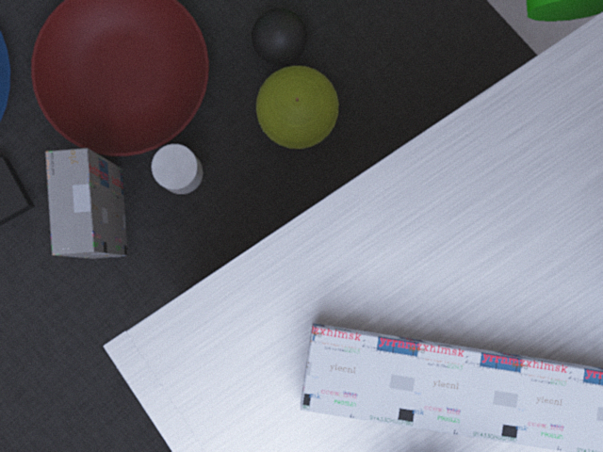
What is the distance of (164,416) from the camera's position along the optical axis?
58.1 centimetres

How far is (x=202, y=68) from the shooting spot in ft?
3.25

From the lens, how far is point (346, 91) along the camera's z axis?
3.336 ft

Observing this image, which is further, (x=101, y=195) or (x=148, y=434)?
(x=148, y=434)

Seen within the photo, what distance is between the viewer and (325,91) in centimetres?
95.0

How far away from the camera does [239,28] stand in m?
1.02

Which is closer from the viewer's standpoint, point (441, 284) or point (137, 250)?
point (441, 284)

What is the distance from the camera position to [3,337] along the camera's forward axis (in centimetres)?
100.4

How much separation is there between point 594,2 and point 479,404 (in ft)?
1.04

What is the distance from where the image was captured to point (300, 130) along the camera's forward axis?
947 mm

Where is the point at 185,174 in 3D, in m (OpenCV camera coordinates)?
(-0.114, -0.050, 0.956)

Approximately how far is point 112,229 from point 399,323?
16.90 inches

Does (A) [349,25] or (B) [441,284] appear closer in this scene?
(B) [441,284]

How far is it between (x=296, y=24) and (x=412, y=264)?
1.475ft

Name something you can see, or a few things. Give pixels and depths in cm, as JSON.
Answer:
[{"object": "cylinder", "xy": [177, 169], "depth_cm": 95.7}, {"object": "bowl", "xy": [120, 72], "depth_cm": 101.4}]

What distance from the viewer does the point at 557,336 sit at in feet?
1.91

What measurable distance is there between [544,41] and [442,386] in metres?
1.21

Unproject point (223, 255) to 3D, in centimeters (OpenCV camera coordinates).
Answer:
(-8.0, 3.1, 100.8)
